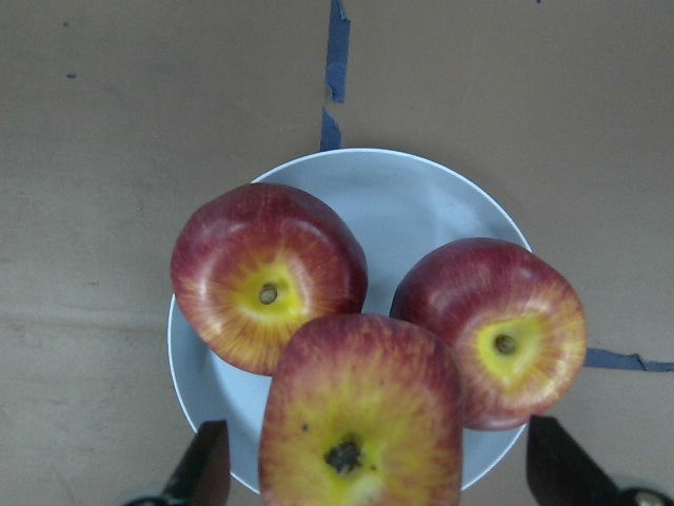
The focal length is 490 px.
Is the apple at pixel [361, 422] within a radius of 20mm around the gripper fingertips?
no
